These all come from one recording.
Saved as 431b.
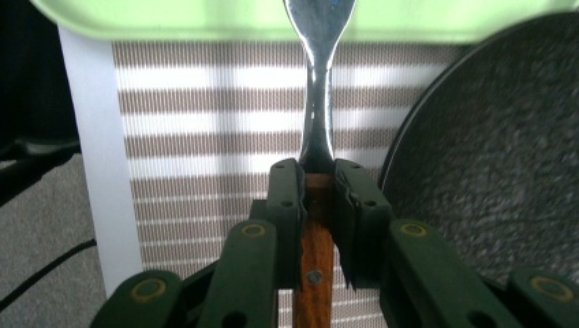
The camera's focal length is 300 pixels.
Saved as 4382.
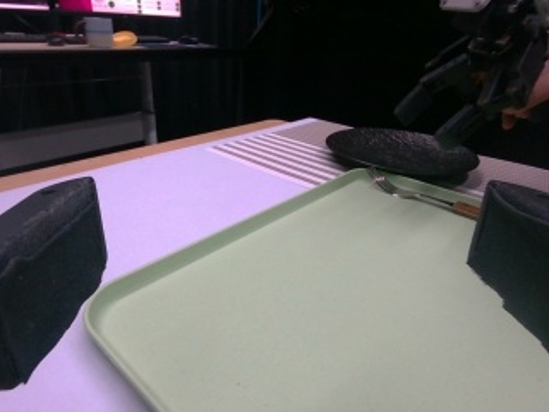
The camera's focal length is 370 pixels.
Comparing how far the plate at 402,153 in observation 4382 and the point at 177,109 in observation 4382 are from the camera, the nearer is the plate at 402,153 in observation 4382.
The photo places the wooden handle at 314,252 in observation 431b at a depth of 9.1 cm.
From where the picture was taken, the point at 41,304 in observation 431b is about 78.2 cm away.
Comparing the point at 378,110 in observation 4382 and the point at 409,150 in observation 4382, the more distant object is the point at 378,110 in observation 4382.
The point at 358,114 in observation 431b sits 16.5 cm from the camera.
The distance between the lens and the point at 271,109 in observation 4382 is 135.2 cm.
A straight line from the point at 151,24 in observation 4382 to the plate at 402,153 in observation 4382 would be 144.7 cm long.
